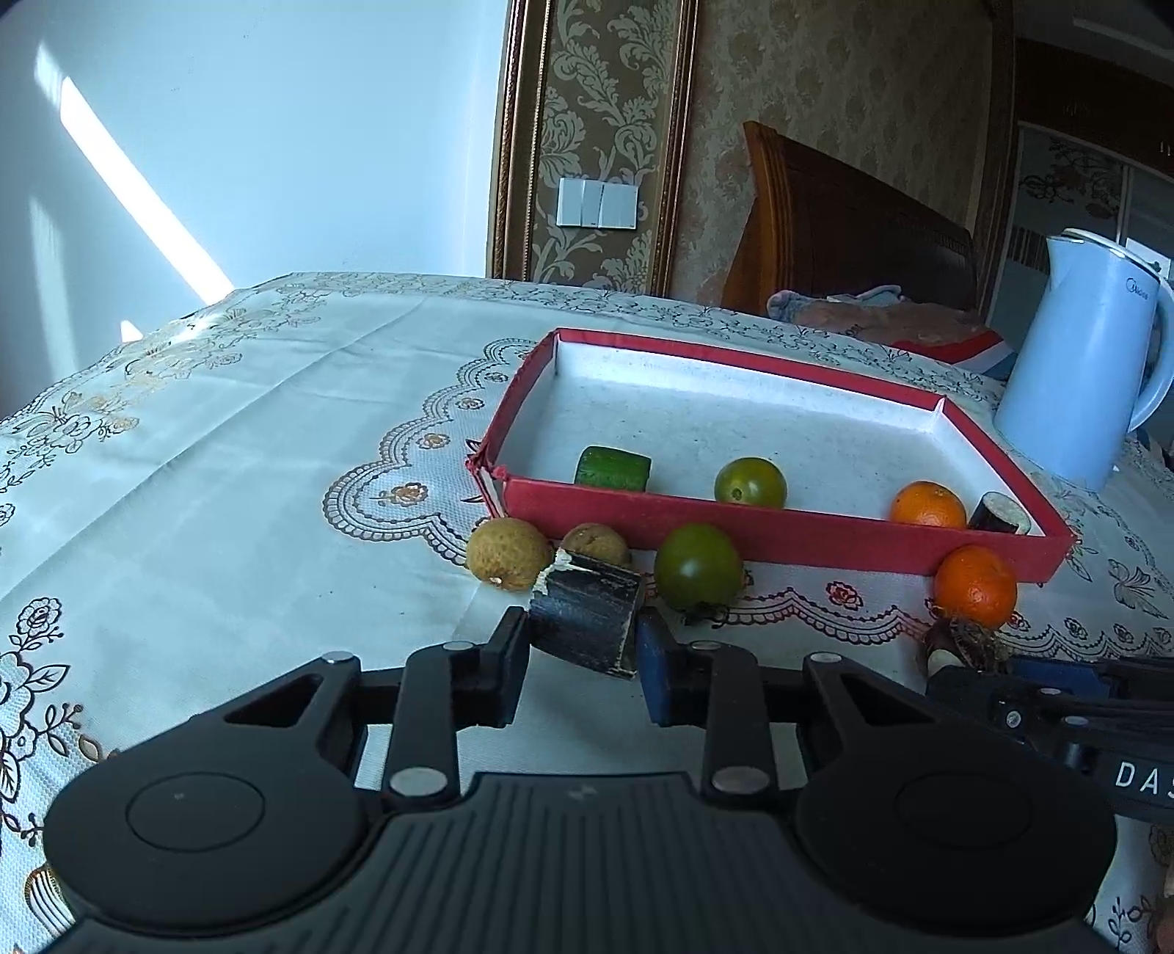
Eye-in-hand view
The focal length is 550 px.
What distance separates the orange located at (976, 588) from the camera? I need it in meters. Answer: 0.191 m
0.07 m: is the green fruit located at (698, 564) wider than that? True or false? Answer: false
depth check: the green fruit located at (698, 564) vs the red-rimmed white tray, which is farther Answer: the red-rimmed white tray
